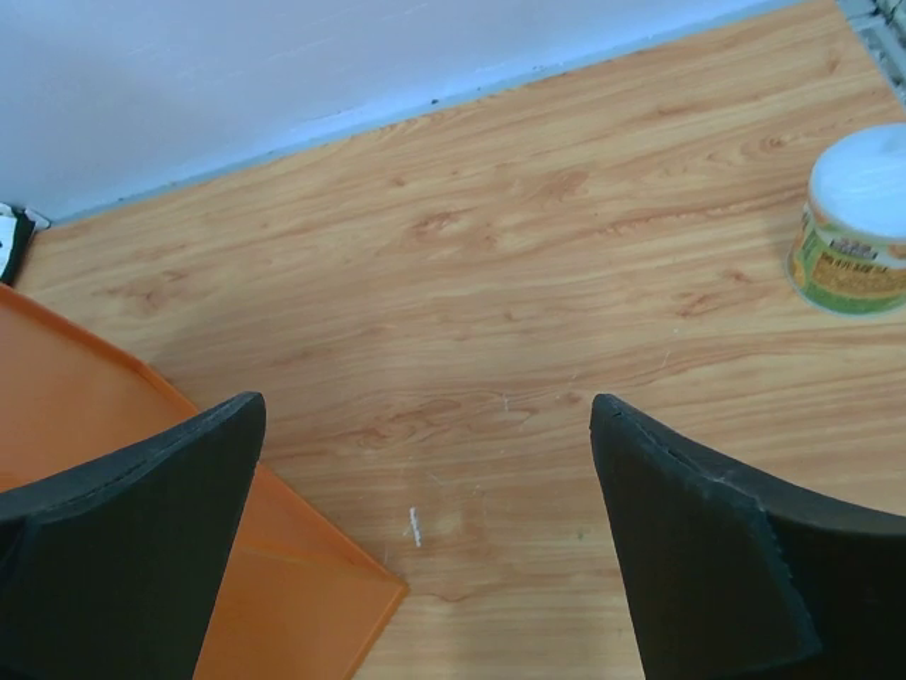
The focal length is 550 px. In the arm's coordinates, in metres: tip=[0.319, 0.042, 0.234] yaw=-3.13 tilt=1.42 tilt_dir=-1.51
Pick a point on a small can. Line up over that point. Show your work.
Small can: pixel (847, 255)
Spot straight below the gripper: (558, 550)
Error right in the picture ≈ 0.184 m
Error up in the picture ≈ 0.133 m
Picture right, in the arm's axes = (cos(yaw), sin(yaw)) = (cos(-3.13), sin(-3.13)) = (-1.000, -0.012)
Picture up, in the arm's axes = (-sin(yaw), cos(yaw)) = (0.012, -1.000)
Move = error right * picture right + error up * picture up = 0.184 * (-1.000, -0.012) + 0.133 * (0.012, -1.000) = (-0.182, -0.135) m
Goal = tip + move = (0.319, 0.042) + (-0.182, -0.135) = (0.137, -0.093) m
Distance to move = sqrt((-0.182)^2 + (-0.135)^2) = 0.227 m
Already lined up (within 0.02 m)? 0.227 >= 0.02, so no
